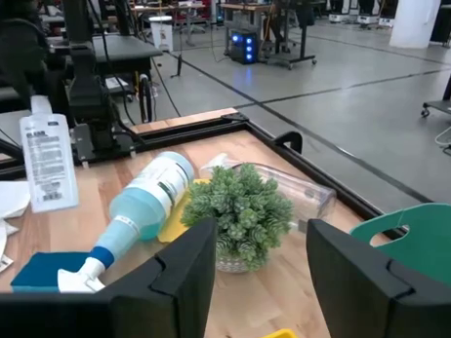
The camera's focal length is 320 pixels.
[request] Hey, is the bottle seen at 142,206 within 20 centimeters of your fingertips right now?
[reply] Nope.
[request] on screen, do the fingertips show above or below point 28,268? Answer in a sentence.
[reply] The fingertips appear above point 28,268 in the camera image.
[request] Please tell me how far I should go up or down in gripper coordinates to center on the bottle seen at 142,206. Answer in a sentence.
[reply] In the end effector's frame, the vertical correction needed to align with the bottle seen at 142,206 is 15.3 centimeters down.
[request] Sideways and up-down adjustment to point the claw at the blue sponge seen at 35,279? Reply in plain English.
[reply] 28.0 centimeters left and 22.7 centimeters down in the gripper's own frame.
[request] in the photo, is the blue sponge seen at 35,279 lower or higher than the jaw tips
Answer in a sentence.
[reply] In the photo, the blue sponge seen at 35,279 appears lower than the jaw tips.
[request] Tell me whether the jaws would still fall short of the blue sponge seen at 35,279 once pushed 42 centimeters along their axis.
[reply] Nope.
